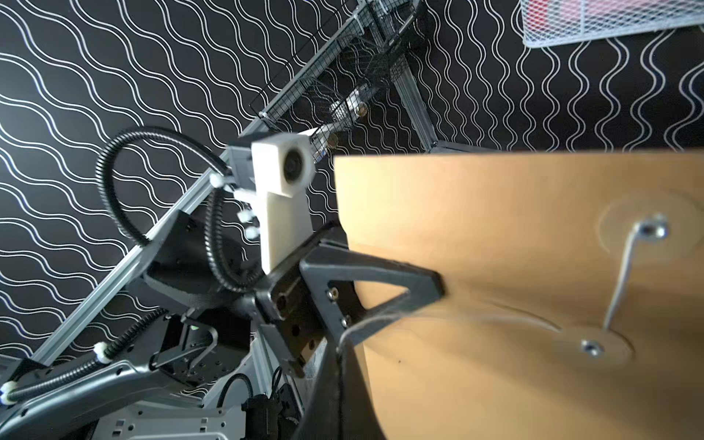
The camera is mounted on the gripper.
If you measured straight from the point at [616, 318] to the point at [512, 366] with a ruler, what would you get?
About 0.054 metres.
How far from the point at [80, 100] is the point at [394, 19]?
About 0.613 metres.
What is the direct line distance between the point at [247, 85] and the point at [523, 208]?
They're about 0.561 metres apart.
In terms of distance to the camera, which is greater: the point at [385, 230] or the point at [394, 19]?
The point at [394, 19] is more distant.
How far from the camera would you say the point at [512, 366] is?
Somewhere near 0.131 metres.
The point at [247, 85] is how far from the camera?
Around 0.518 metres.
